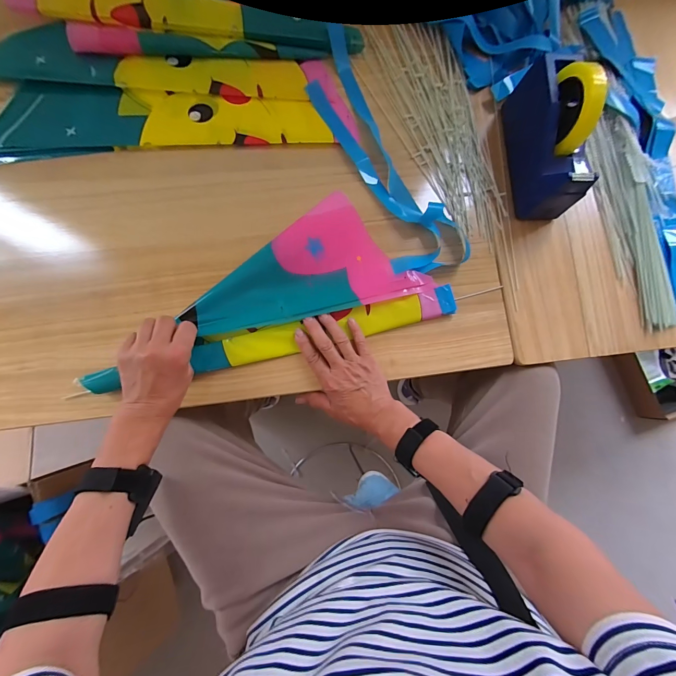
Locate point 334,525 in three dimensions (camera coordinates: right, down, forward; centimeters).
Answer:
(-0.4, 24.9, 42.7)

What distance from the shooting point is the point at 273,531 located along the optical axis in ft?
1.371

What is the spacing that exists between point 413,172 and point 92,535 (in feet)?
1.980

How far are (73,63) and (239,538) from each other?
712 mm

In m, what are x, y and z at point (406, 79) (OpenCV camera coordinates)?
(0.112, -0.425, 0.529)

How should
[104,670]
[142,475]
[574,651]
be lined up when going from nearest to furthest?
[574,651] < [142,475] < [104,670]

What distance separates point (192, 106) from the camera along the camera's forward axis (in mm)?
497

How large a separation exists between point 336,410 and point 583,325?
1.333ft

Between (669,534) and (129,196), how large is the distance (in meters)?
1.635

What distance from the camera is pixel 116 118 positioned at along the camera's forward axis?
1.605ft

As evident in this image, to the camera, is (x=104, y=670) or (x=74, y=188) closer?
(x=74, y=188)

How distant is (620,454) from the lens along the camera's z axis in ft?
3.363

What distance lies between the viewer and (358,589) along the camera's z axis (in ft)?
0.987

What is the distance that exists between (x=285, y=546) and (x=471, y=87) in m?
0.750

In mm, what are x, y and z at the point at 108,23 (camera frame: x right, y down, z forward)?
(-343, -470, 481)

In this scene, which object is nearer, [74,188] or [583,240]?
[74,188]

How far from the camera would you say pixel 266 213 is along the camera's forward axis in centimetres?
48.7

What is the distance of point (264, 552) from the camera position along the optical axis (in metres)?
0.410

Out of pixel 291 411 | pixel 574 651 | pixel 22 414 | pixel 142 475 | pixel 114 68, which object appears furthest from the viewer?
pixel 291 411

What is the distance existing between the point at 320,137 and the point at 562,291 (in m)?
0.451

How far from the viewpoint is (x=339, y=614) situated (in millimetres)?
269

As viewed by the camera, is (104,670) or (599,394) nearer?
(104,670)

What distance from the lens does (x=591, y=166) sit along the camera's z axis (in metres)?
0.542
